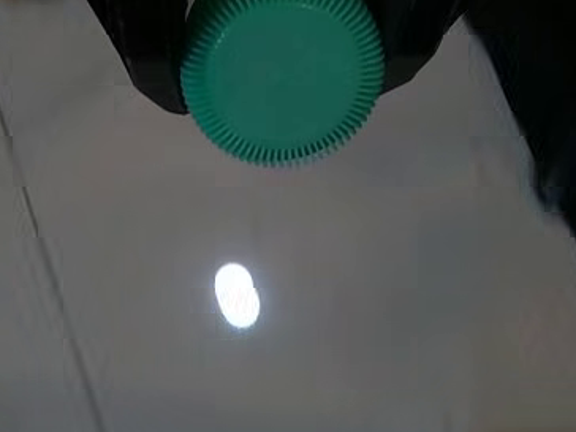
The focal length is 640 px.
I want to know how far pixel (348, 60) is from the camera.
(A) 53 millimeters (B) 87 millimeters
B
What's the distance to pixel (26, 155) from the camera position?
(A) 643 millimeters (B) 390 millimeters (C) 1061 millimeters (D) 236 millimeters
B
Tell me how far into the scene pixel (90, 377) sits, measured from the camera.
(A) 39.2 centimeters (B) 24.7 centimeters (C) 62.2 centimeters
A
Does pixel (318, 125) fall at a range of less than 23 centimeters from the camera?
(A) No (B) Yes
B
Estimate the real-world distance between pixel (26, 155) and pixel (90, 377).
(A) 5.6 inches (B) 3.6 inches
A
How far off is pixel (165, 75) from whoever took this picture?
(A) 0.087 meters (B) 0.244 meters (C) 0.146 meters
A
